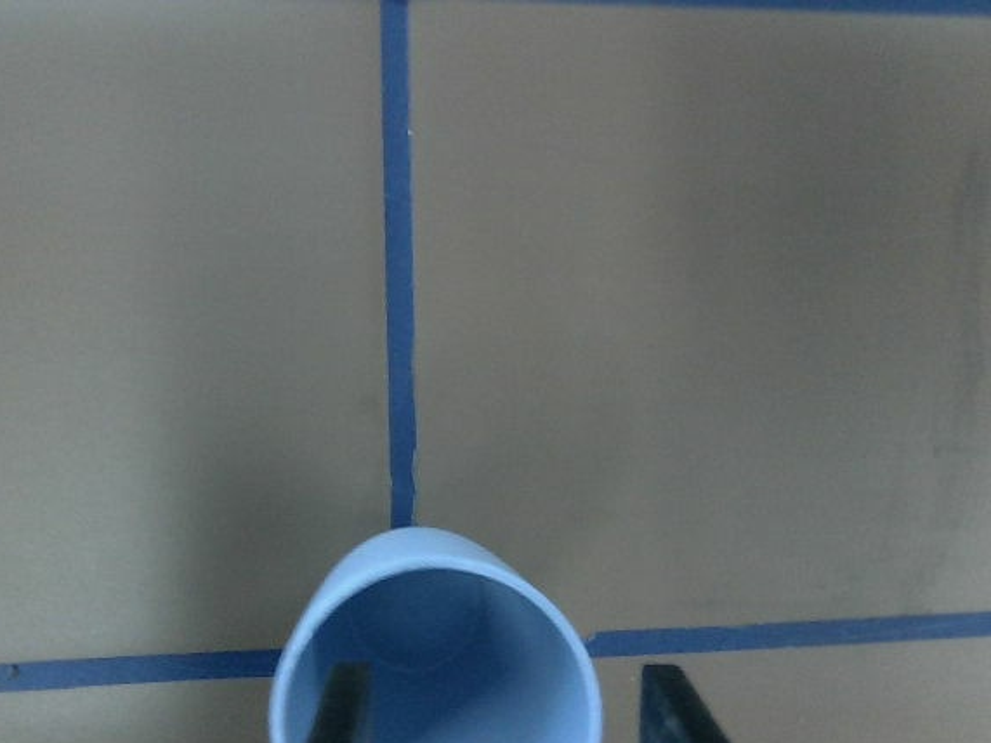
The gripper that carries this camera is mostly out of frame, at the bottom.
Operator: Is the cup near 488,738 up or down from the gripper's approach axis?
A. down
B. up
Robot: A.
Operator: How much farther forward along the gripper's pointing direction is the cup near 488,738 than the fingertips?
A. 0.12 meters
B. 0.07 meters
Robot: B.
